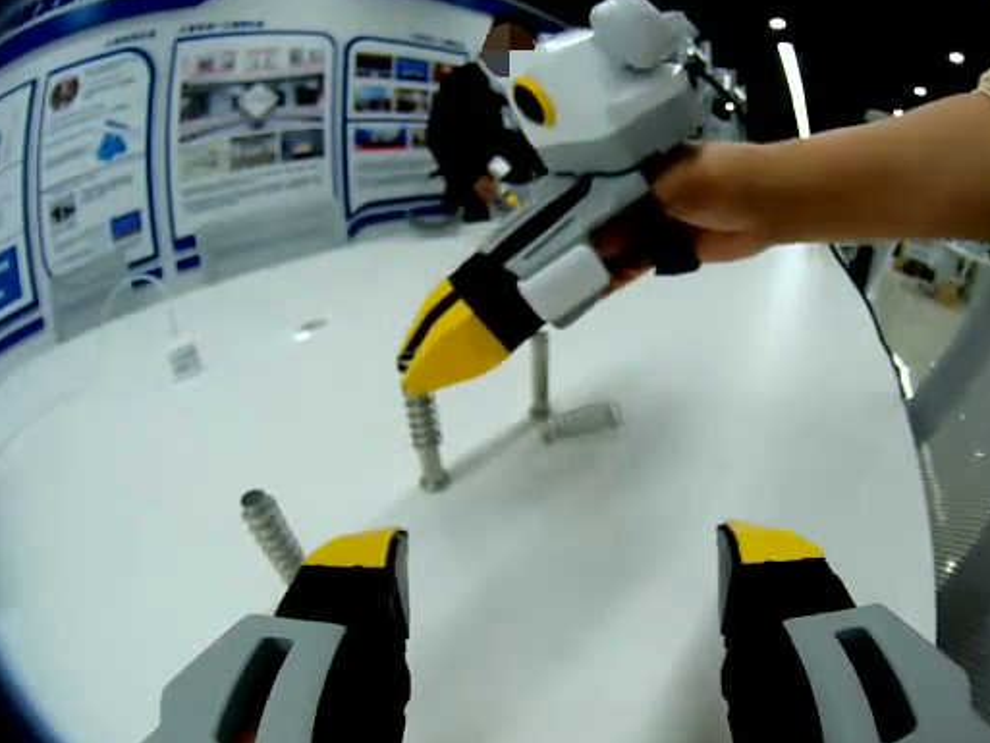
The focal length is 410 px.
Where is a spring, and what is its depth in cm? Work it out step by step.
Location: (589, 417)
Endpoints: (541, 430), (618, 412)
Apparent size = sqrt((618 - 541)**2 + (430 - 412)**2) = 79 px
True size ~ 5.1 cm
Distance from the camera = focal length * true size / apparent size = 410 * 5.1 / 79 = 26.5 cm
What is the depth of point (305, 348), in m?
0.372
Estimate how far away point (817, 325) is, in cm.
44.2
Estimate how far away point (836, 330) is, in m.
0.423
